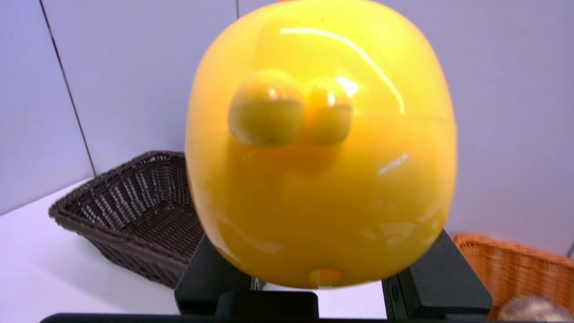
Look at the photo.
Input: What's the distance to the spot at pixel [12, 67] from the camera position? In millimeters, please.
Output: 485 mm
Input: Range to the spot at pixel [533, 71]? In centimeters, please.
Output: 27.7 cm
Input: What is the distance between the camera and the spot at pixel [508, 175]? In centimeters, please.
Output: 31.6 cm
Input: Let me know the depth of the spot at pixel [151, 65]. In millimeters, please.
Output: 471 mm
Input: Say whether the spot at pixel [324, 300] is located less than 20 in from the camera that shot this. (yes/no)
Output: yes
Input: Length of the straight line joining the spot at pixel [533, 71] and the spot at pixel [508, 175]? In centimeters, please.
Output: 10.8 cm
